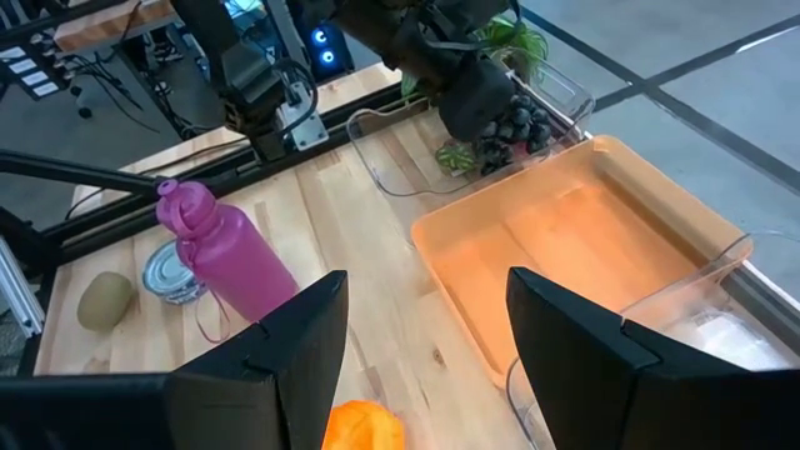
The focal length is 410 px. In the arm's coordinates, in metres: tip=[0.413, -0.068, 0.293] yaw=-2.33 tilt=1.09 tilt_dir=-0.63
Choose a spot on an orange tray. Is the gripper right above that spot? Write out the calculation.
Orange tray: at (588, 219)
Going straight down, the gripper lands: below the picture
Offset right in the picture ≈ 0.140 m
Offset up in the picture ≈ 0.250 m
Picture right, in the arm's axes = (cos(yaw), sin(yaw)) = (cos(-2.33), sin(-2.33)) = (-0.688, -0.725)
Picture up, in the arm's axes = (-sin(yaw), cos(yaw)) = (0.725, -0.688)
Move = offset right × picture right + offset up × picture up = 0.140 × (-0.688, -0.725) + 0.250 × (0.725, -0.688) = (0.085, -0.273) m
Target = tip + move = (0.413, -0.068) + (0.085, -0.273) = (0.498, -0.341) m
Distance to move = √(0.085² + (-0.273)²) = 0.286 m
Lined up (within 0.02 m)? 0.286 ≥ 0.02, so no
